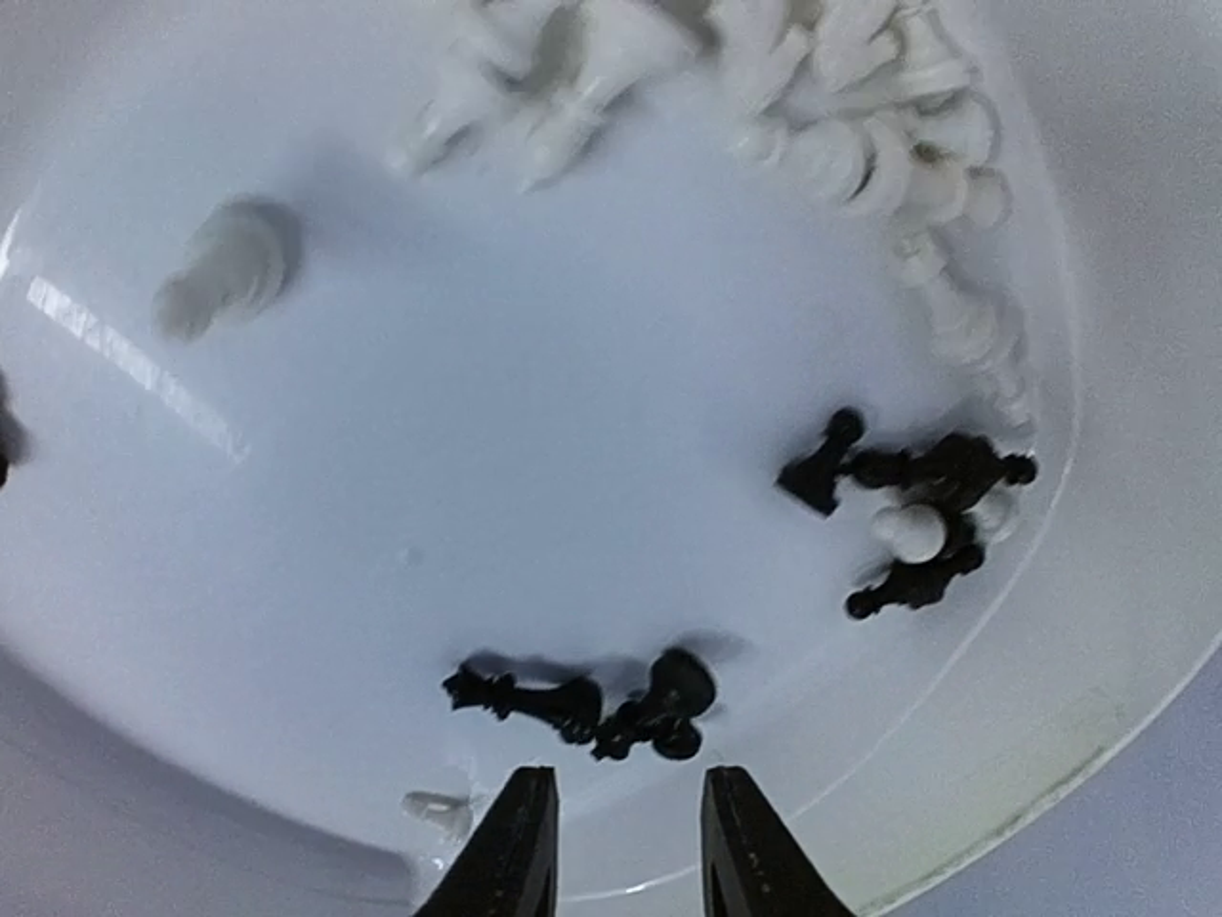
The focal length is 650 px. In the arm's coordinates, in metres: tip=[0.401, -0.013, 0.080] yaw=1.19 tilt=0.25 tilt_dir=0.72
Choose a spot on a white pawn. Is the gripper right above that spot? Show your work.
White pawn: at (634, 42)
Spot straight below the gripper: (563, 550)
Gap right in the picture ~ 0.016 m
Gap up in the picture ~ 0.105 m
Picture right, in the arm's axes = (cos(yaw), sin(yaw)) = (cos(1.19), sin(1.19)) = (0.372, 0.928)
Picture up, in the arm's axes = (-sin(yaw), cos(yaw)) = (-0.928, 0.372)
Move = gap right * picture right + gap up * picture up = 0.016 * (0.372, 0.928) + 0.105 * (-0.928, 0.372) = (-0.091, 0.054) m
Target = tip + move = (0.401, -0.013) + (-0.091, 0.054) = (0.310, 0.041) m
Distance to move = sqrt((-0.091)**2 + 0.054**2) = 0.106 m
Lined up (within 0.02 m)? 0.106 >= 0.02, so no
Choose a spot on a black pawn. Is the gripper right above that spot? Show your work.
Black pawn: at (808, 478)
Spot straight below the gripper: (563, 550)
Gap right in the picture ~ 0.058 m
Gap up in the picture ~ 0.014 m
Picture right, in the arm's axes = (cos(yaw), sin(yaw)) = (cos(1.19), sin(1.19)) = (0.372, 0.928)
Picture up, in the arm's axes = (-sin(yaw), cos(yaw)) = (-0.928, 0.372)
Move = gap right * picture right + gap up * picture up = 0.058 * (0.372, 0.928) + 0.014 * (-0.928, 0.372) = (0.009, 0.059) m
Target = tip + move = (0.401, -0.013) + (0.009, 0.059) = (0.410, 0.046) m
Distance to move = sqrt(0.009**2 + 0.059**2) = 0.060 m
Lined up (within 0.02 m)? 0.060 >= 0.02, so no
